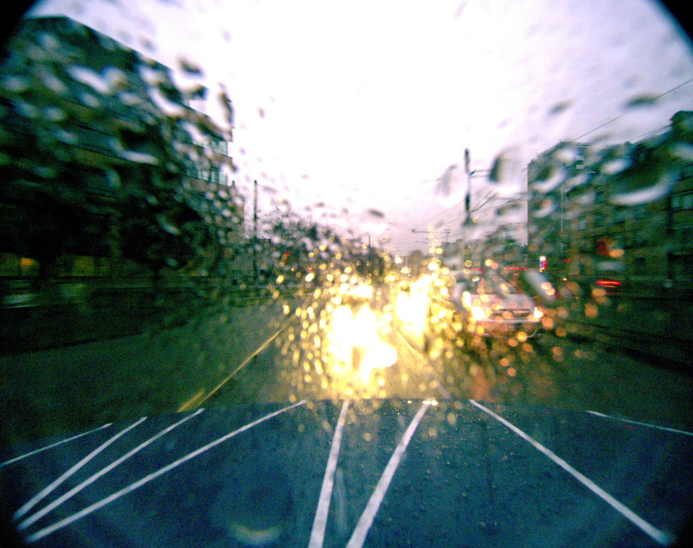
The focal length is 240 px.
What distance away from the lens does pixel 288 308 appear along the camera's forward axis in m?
12.5

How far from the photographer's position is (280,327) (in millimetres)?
7981

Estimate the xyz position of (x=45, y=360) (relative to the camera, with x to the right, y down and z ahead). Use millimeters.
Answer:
(-5896, 1628, 4751)

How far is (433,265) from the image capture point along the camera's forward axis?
250 ft

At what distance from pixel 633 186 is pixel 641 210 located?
3257 mm

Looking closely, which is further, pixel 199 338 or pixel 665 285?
pixel 665 285

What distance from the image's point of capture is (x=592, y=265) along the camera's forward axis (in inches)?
1430

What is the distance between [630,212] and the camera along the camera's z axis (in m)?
31.4

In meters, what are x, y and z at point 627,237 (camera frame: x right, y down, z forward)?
(36.59, -5.17, 31.83)

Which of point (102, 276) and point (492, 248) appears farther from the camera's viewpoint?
point (102, 276)

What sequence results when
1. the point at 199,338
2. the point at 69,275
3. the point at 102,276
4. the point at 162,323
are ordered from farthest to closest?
the point at 102,276
the point at 69,275
the point at 162,323
the point at 199,338

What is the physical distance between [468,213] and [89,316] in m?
17.4

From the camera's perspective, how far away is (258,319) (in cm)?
944

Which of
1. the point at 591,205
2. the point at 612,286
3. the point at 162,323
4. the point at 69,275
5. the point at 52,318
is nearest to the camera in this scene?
the point at 162,323

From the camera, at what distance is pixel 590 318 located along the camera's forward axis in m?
5.76

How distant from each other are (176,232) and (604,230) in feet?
169

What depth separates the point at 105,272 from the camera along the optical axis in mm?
20841

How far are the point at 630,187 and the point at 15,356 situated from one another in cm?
5232

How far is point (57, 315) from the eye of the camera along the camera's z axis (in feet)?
30.5

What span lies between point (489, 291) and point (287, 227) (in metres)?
19.5

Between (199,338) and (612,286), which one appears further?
(612,286)

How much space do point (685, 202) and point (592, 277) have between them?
11.1 meters

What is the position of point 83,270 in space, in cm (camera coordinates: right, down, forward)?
(-2172, -49, 1997)
